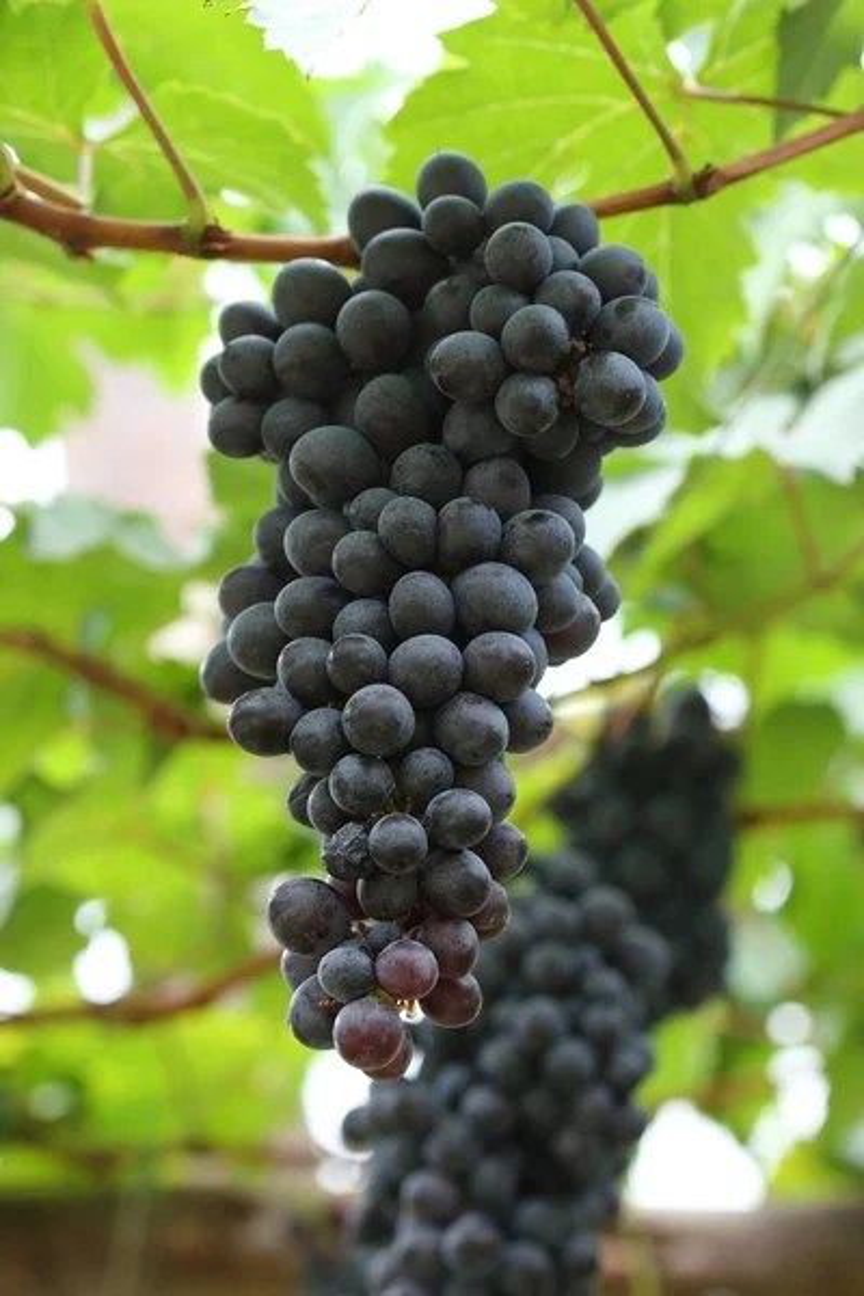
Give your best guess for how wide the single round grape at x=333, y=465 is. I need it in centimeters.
2.2
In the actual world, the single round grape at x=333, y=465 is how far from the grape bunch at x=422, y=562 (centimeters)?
3.5
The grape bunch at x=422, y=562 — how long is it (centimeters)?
21.6
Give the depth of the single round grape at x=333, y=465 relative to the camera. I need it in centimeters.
53.7
